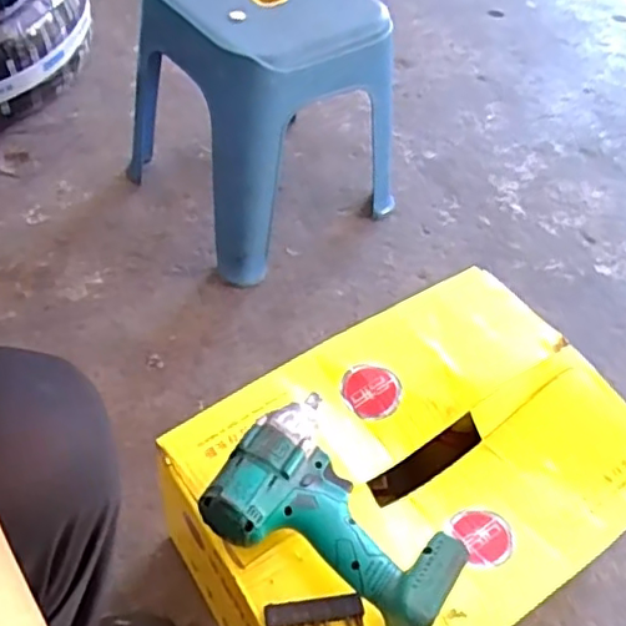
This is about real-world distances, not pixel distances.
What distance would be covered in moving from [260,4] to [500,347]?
505 millimetres

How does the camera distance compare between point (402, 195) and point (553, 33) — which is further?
point (553, 33)

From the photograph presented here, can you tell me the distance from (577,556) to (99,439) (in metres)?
0.434

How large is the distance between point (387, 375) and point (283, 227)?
418 mm

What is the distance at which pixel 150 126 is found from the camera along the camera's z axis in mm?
1060

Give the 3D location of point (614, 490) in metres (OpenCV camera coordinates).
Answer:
(0.261, 0.154, 0.637)

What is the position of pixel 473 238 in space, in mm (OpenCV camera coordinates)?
(240, -112, 1095)

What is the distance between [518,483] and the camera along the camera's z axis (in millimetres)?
651

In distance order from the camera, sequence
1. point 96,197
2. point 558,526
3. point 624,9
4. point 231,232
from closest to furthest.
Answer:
point 558,526 < point 231,232 < point 96,197 < point 624,9

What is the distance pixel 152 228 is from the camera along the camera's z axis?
3.466ft

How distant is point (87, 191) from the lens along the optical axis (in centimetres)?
112.0

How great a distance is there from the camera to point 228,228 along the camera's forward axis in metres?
0.979

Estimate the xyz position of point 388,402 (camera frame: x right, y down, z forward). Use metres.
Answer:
(0.069, 0.082, 0.670)

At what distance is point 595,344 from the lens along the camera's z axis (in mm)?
1002

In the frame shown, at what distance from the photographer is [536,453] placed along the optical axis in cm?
66.4

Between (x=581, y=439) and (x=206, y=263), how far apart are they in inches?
22.35

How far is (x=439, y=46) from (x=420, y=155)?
336 mm

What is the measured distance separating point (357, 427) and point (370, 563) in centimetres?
14.9

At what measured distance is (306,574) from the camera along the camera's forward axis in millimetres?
569

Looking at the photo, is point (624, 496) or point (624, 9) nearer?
point (624, 496)

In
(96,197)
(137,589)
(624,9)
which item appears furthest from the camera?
(624,9)

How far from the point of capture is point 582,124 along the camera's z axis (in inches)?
51.16
